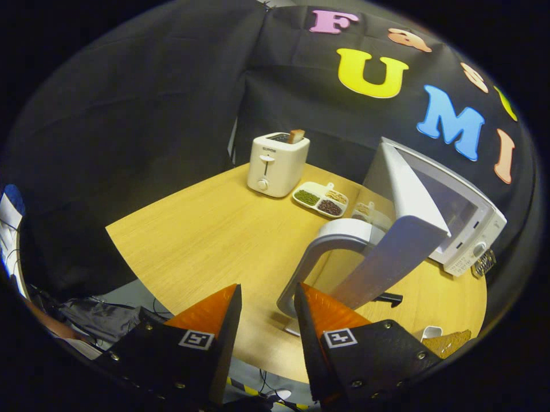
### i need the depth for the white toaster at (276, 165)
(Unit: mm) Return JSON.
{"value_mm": 453}

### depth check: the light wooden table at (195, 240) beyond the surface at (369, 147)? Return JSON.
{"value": false}

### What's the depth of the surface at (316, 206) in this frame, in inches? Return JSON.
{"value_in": 19.3}

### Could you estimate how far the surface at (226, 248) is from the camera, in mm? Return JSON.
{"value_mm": 339}

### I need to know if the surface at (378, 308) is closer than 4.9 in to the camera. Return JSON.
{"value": false}

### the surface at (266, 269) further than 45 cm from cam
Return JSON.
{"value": false}

